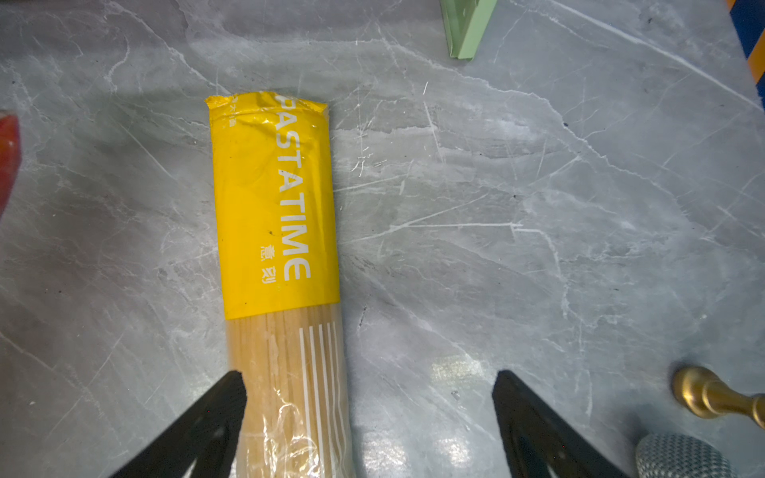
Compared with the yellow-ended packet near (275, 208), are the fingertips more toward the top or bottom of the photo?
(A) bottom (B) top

(A) bottom

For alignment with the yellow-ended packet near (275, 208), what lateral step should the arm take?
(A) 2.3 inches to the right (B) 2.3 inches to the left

(B) 2.3 inches to the left

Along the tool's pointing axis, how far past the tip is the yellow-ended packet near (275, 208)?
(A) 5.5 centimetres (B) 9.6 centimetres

(B) 9.6 centimetres

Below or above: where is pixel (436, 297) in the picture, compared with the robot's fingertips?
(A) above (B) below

(A) above

